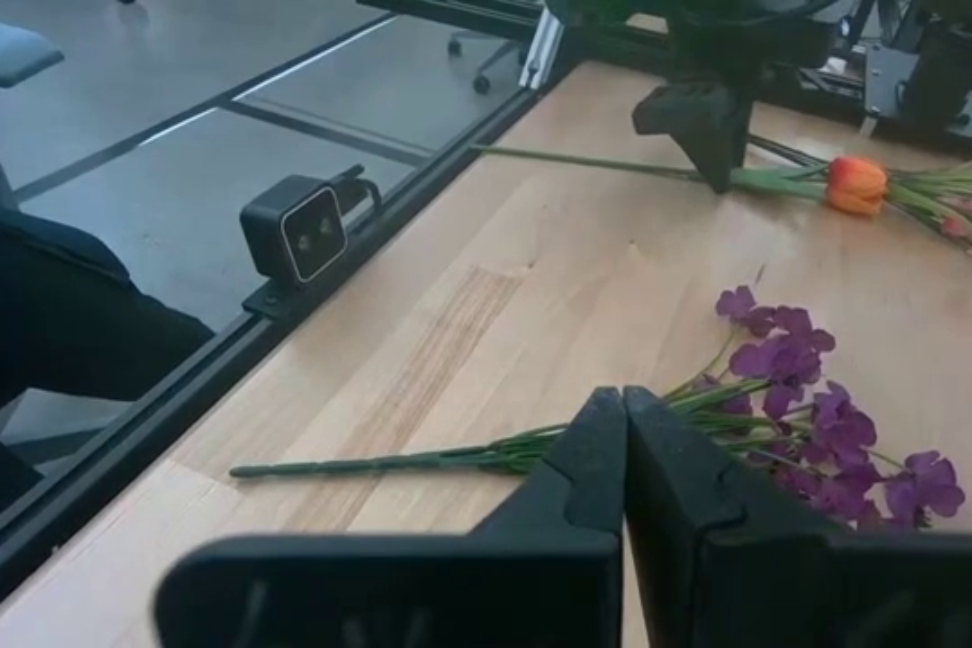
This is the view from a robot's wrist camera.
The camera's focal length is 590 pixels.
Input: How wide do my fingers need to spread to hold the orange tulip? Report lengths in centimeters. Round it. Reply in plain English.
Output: Best guess: 4 centimetres.
